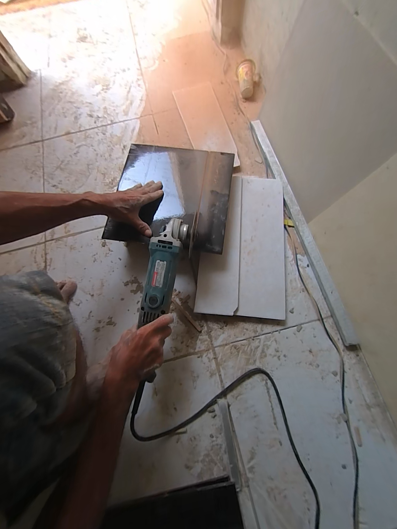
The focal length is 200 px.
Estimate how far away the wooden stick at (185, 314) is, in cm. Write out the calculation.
Edge pixels: (172, 298), (201, 331)
Actual size ≈ 11.4 cm
Apparent size = √((201 - 172)² + (331 - 298)²) = 44 px
Depth = focal length × actual size / apparent size = 200 × 11.4 / 44 = 51.8 cm
